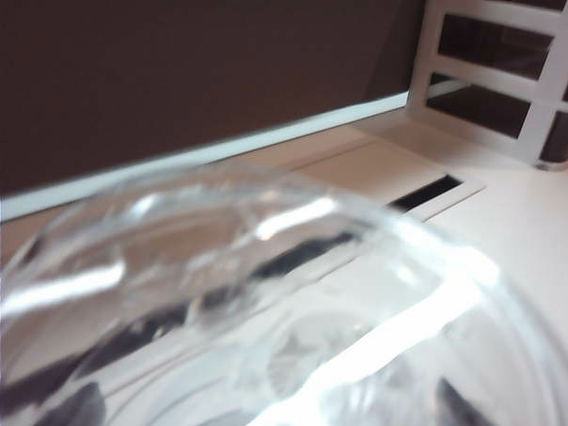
(1) How much further along its pointing direction must the tool tip go to reach the level of the cup at (281, 310), in millimeters?
Solution: 103
